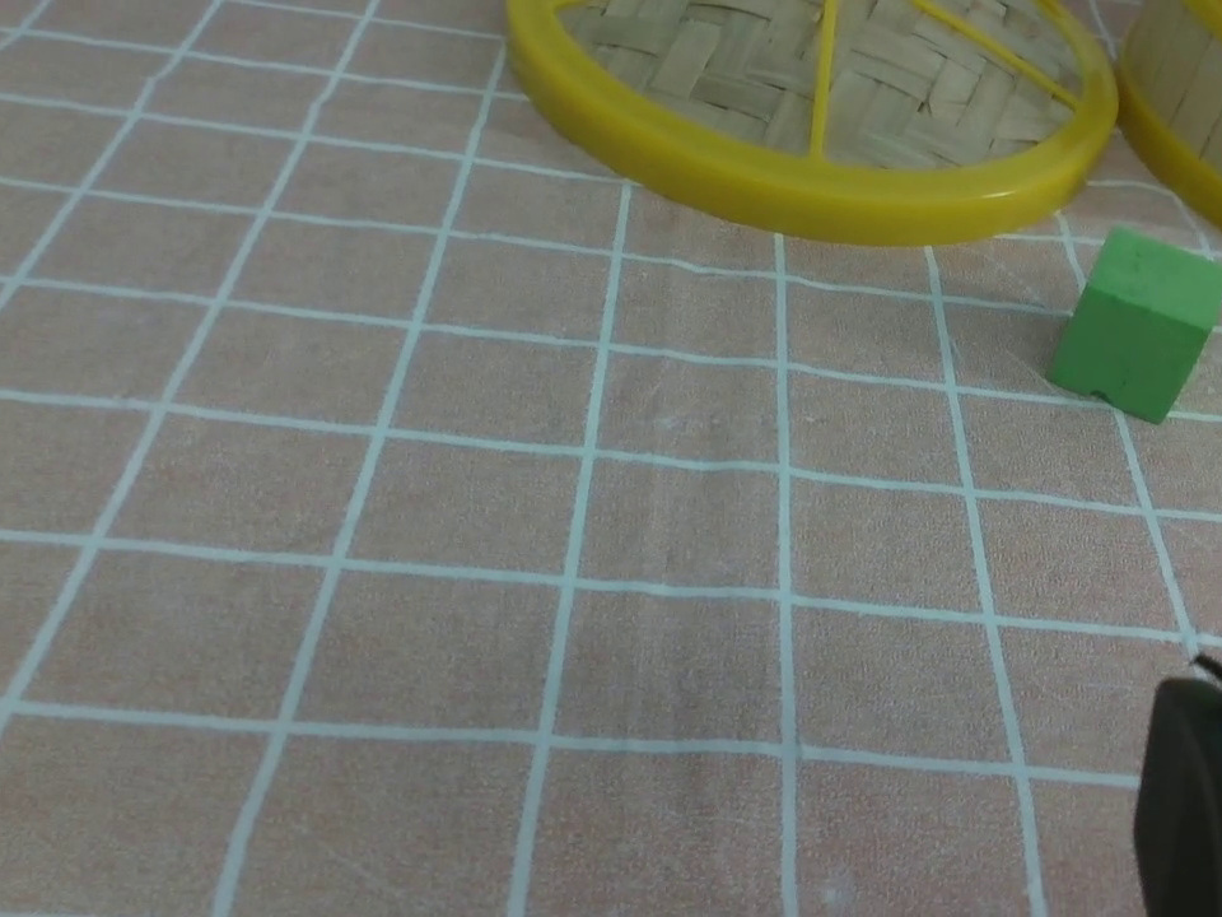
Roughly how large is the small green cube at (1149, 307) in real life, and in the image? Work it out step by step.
True span ≈ 4.6 cm
Opposite edges: (1107, 400), (1176, 249)
Apparent span = √((1176 − 1107)² + (400 − 249)²) = 166 px
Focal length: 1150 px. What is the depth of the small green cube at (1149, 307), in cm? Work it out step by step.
Distance from the camera = focal length × true span ÷ apparent span = 1150 × 4.6 ÷ 166 = 31.9 cm
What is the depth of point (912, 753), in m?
0.232
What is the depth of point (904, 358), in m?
0.322
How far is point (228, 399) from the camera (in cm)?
26.9
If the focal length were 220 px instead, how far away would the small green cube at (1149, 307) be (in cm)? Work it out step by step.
Distance from the camera = focal length × true span ÷ apparent span = 220 × 4.6 ÷ 166 = 6.1 cm
